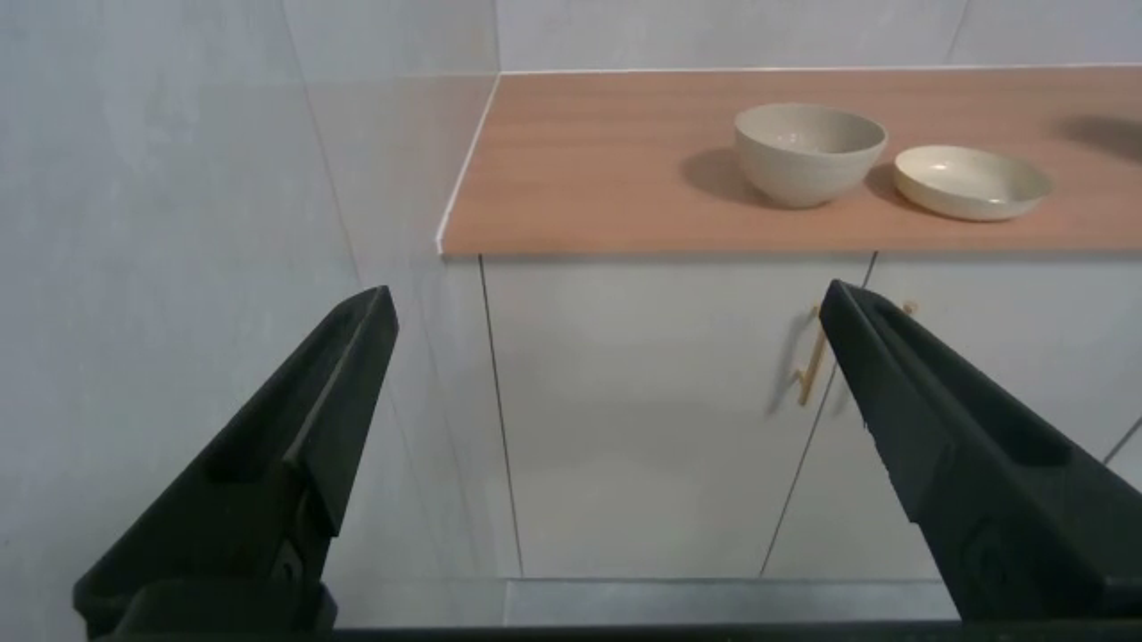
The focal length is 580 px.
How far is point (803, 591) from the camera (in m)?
1.039
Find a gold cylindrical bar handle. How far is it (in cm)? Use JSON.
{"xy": [807, 375], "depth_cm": 66.0}
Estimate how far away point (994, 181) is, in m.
0.612
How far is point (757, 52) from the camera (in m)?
0.965
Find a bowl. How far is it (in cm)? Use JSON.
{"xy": [818, 166], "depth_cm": 52.8}
